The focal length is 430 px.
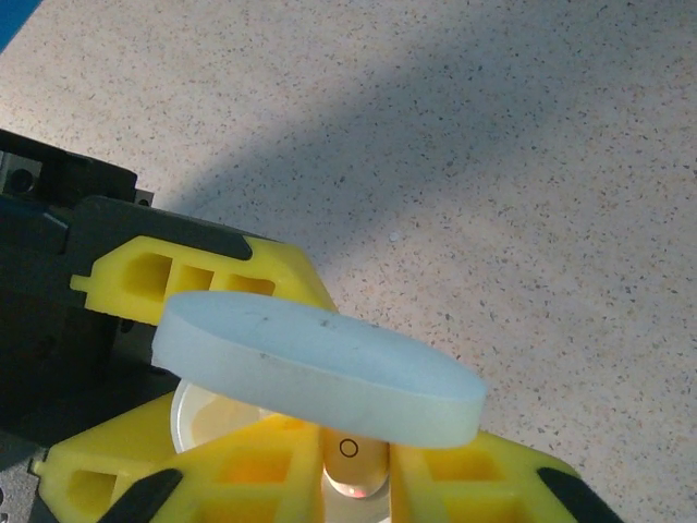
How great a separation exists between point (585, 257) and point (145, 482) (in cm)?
31.2

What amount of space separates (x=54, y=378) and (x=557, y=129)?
0.341 metres

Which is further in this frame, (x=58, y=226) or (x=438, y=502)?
(x=58, y=226)

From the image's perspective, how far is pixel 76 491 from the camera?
0.321 feet

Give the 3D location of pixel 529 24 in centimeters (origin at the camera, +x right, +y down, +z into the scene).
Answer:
(14.4, -19.4, 33.9)

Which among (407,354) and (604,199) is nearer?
(407,354)

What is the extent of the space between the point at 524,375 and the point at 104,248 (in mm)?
278

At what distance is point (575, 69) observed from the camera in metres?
0.325

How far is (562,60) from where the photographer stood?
0.329m

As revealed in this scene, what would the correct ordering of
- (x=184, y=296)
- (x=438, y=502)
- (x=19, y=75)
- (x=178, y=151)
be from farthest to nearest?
(x=19, y=75), (x=178, y=151), (x=184, y=296), (x=438, y=502)

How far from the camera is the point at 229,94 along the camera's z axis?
38.2 centimetres

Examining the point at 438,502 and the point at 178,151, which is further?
the point at 178,151

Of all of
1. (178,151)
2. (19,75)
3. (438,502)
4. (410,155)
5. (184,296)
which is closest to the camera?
(438,502)

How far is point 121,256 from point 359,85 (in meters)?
0.309

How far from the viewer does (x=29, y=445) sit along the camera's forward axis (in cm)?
9.7

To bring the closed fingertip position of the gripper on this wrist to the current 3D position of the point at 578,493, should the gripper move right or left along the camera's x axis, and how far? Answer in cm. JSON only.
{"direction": "right", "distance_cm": 2.9}

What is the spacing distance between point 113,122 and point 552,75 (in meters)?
0.389

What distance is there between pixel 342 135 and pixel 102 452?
300 mm

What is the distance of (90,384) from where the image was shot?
13.0 cm

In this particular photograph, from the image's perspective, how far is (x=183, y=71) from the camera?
1.298 ft

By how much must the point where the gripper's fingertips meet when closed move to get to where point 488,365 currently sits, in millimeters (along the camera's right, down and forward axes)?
(96, 36, 207)

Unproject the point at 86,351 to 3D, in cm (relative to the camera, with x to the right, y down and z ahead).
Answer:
(-7.9, 2.6, 12.7)

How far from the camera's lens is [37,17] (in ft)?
1.456

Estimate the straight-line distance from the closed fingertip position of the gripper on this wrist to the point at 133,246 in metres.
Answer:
0.063

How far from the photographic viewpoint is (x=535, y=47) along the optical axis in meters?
0.334

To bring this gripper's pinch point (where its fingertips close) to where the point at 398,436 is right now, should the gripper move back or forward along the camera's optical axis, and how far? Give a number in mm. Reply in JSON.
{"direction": "back", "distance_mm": 33}

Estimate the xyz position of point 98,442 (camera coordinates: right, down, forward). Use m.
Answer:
(-0.061, 0.043, 0.102)
